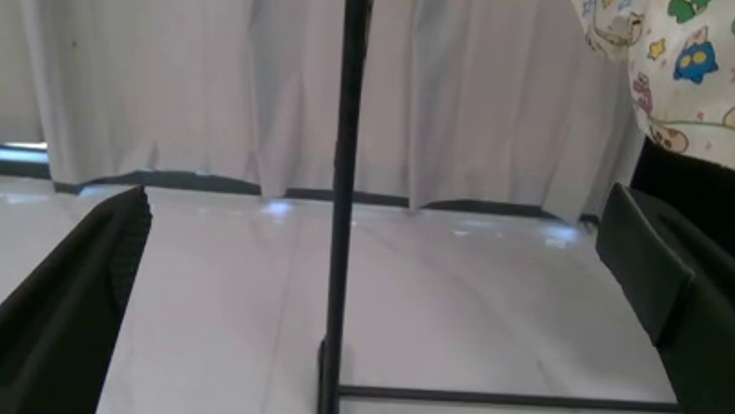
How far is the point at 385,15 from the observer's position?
1481 mm

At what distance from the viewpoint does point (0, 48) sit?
4.757 feet

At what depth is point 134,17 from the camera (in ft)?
4.744

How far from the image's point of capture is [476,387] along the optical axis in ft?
3.677

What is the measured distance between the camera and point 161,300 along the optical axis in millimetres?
1226

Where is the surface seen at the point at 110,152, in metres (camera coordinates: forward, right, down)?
(1.585, -0.703, -0.150)

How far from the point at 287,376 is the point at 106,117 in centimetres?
90.7

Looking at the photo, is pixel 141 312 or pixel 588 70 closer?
pixel 141 312

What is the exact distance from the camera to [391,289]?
135.3cm

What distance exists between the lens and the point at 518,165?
1.667m

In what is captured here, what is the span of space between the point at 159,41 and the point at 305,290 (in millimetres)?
738

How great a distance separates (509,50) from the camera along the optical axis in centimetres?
152.8

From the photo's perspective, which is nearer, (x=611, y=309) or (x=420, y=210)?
(x=611, y=309)

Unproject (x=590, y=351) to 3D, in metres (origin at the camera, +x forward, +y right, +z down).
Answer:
(1.252, 0.460, 0.300)

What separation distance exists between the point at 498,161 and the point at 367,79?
1.408ft

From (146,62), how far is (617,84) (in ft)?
3.897

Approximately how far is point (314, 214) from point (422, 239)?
11.41 inches

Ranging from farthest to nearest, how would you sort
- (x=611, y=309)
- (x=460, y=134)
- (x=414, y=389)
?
(x=460, y=134) > (x=611, y=309) > (x=414, y=389)

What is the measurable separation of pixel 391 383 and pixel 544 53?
925 millimetres

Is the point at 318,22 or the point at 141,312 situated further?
the point at 318,22

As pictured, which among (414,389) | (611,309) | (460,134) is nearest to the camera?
(414,389)

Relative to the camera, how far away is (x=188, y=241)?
4.664 feet

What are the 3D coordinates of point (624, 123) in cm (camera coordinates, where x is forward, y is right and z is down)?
(155.6, 65.3, -21.3)
